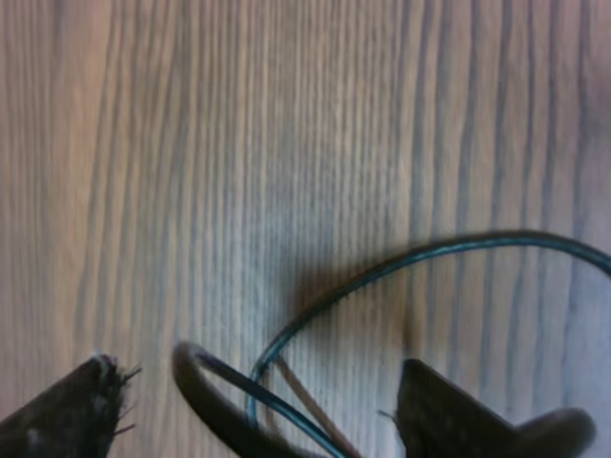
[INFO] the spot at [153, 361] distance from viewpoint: 18.0 centimeters
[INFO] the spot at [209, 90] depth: 16.6 centimeters
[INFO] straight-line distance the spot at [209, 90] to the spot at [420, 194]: 9.3 centimeters
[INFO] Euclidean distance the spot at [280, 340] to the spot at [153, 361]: 6.2 centimeters
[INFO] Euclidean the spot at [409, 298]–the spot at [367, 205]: 3.6 centimeters
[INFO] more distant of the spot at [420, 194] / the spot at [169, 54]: The spot at [169, 54]
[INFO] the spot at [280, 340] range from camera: 16.4 centimeters
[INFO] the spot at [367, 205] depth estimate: 15.3 centimeters
